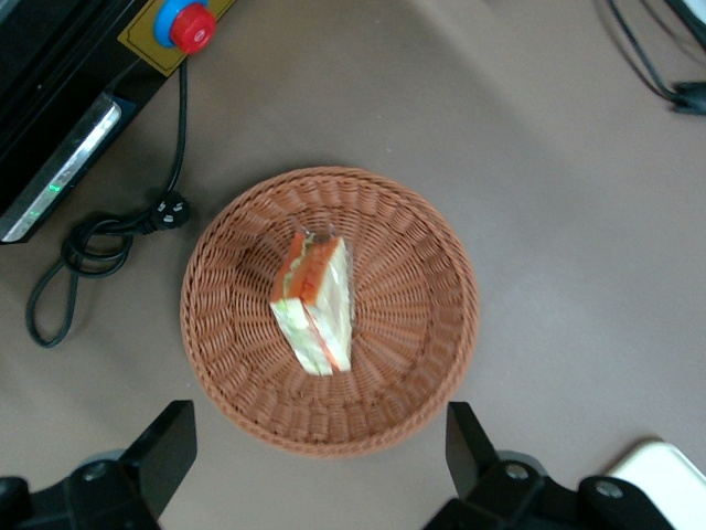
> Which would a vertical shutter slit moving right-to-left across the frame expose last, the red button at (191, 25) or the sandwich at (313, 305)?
The red button
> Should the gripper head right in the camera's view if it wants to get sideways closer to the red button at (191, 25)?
No
